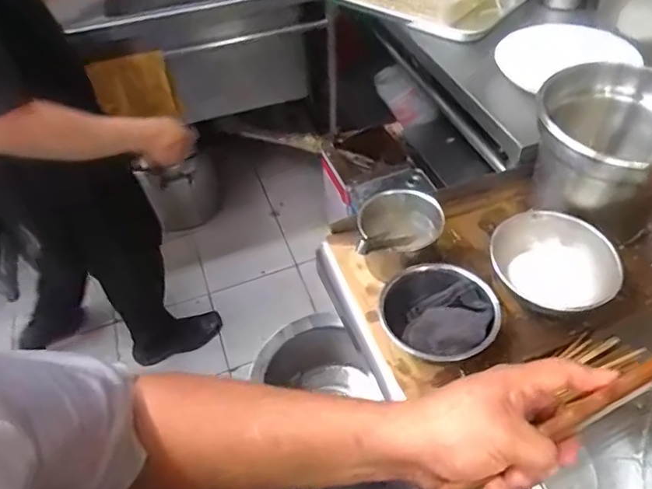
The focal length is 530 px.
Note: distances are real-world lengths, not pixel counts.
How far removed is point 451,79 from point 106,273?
116.4 cm

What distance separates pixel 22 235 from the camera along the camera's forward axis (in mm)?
1630

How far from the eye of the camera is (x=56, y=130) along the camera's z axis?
0.882 metres

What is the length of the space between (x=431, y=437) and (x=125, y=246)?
4.887ft

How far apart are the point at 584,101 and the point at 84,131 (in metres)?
0.808

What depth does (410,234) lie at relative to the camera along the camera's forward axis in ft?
2.586

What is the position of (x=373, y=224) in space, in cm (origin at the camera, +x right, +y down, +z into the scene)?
(7.3, -3.1, 82.3)

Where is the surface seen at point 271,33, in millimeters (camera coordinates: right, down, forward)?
(-147, -568, 1430)

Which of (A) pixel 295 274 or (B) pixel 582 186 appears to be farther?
(A) pixel 295 274

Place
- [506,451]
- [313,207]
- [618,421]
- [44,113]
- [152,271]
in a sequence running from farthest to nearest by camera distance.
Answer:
[313,207] > [152,271] > [44,113] > [618,421] > [506,451]

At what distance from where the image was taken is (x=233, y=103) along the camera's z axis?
5.133 feet

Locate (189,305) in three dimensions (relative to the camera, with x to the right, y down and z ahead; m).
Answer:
(-0.431, 0.194, 1.715)

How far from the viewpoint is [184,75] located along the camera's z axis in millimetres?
1443

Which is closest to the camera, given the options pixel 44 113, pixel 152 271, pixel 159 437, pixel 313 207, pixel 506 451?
pixel 506 451

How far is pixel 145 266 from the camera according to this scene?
5.536 feet

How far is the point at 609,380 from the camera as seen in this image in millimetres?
366

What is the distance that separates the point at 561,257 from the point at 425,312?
0.226 meters

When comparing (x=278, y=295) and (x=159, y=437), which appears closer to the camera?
(x=159, y=437)

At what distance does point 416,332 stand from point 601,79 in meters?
0.473

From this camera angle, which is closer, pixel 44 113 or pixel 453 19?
pixel 44 113

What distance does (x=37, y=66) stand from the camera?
1.085 meters

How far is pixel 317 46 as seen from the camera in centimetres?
151.7

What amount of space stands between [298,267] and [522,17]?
101.1 centimetres
